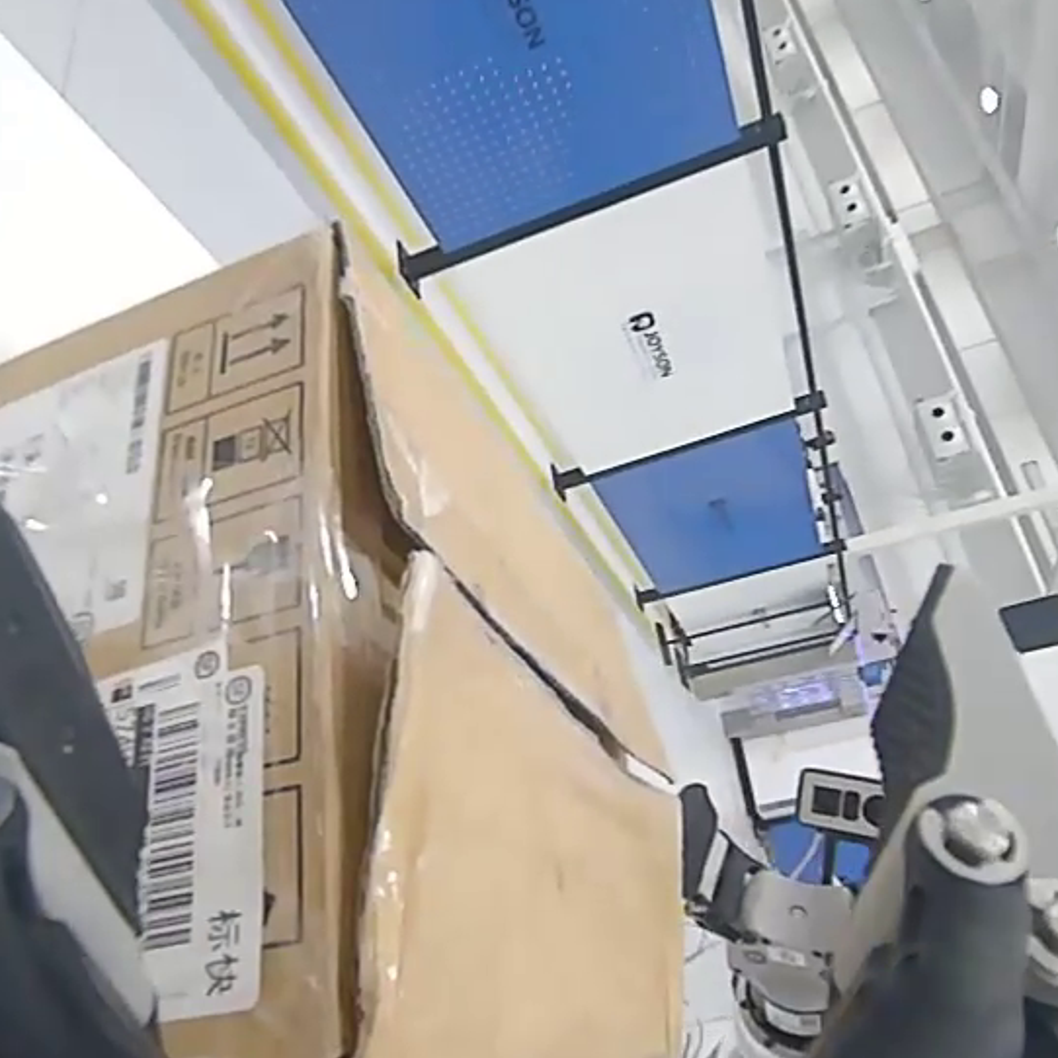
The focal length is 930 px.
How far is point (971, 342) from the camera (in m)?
6.225
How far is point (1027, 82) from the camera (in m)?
6.020
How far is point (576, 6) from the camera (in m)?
2.163
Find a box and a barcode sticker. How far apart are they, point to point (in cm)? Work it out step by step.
Box: at (264, 420), depth ~ 25.6 cm
Barcode sticker: at (200, 797), depth ~ 21.2 cm
Difference across the image ~ 9.2 cm
Depth difference = 25.6 - 21.2 = 4.4 cm
Straight-line distance = sqrt(difference across the image**2 + depth difference**2) = sqrt(9.2**2 + 4.4**2) = 10.2 cm
